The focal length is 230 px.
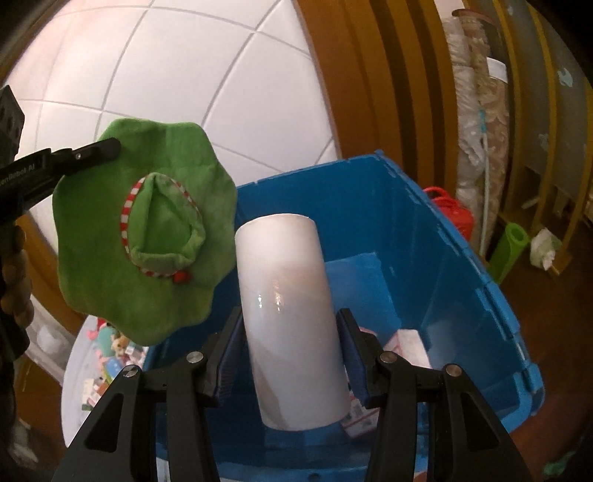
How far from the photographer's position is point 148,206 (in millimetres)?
170

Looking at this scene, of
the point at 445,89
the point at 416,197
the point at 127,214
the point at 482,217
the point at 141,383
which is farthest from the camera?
the point at 482,217

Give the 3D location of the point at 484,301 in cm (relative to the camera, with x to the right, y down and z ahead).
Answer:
(19.9, 5.0, 17.1)

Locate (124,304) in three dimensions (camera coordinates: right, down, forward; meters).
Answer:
(-0.148, 0.045, 0.160)

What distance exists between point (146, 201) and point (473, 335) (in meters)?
0.361

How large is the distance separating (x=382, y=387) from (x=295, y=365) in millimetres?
37

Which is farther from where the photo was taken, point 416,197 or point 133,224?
point 416,197

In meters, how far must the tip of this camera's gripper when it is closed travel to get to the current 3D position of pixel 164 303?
0.141

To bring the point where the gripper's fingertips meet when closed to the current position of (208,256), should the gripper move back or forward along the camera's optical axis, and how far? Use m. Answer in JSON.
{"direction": "forward", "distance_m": 0.109}

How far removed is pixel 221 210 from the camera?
0.247 meters

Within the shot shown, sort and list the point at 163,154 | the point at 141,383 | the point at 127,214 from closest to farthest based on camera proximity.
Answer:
the point at 141,383 < the point at 127,214 < the point at 163,154

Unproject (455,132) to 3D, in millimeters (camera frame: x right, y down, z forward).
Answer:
(610, -452, 603)

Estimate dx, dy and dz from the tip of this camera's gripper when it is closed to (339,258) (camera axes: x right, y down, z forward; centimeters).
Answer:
(14.4, -2.1, 56.2)

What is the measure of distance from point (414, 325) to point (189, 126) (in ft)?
1.572

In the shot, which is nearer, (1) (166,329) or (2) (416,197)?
(1) (166,329)

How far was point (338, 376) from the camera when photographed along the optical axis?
0.091 meters

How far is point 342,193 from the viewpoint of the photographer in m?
0.566

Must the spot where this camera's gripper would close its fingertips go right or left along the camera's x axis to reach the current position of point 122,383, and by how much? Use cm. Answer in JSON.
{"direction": "left", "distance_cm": 6.1}

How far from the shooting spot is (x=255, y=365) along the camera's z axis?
0.094 meters

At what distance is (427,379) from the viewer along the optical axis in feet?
0.210

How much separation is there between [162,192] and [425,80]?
80.2 centimetres

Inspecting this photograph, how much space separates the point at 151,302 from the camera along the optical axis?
0.597 feet

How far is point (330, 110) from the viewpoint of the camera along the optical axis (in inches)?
23.47

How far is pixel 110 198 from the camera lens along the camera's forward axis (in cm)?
14.3

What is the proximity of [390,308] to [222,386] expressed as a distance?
53.5 centimetres

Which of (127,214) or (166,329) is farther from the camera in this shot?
(166,329)

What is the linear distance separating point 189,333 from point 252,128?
66.2cm
